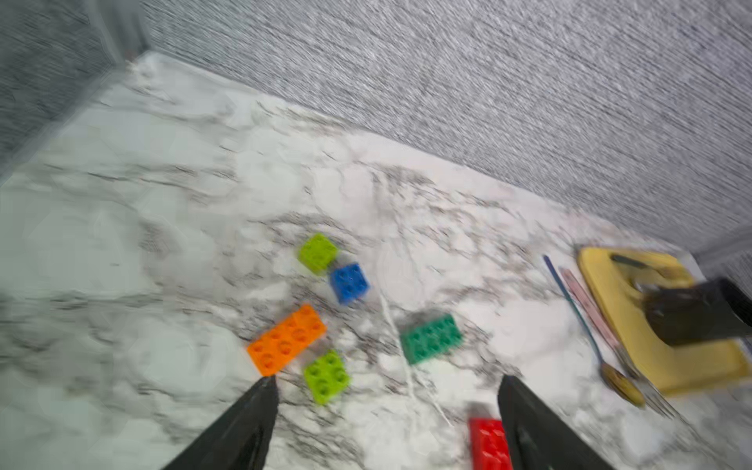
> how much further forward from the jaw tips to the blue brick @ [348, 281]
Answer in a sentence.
In the pointing direction, the distance still to close between the jaws and the blue brick @ [348, 281] is 16.5 centimetres.
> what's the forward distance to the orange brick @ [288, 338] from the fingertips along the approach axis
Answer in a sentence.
Along where the gripper points, the separation between its tips and the orange brick @ [288, 338] is 11.2 centimetres.
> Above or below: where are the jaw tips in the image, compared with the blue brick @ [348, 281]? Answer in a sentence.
In the image, the jaw tips are below the blue brick @ [348, 281].
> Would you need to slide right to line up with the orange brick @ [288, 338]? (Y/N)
N
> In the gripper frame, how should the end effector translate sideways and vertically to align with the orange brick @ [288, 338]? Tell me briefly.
It's 8.7 centimetres left and 9.4 centimetres down.
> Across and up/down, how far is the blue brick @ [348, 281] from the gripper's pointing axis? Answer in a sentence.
It's 3.7 centimetres left and 7.3 centimetres down in the gripper's frame.
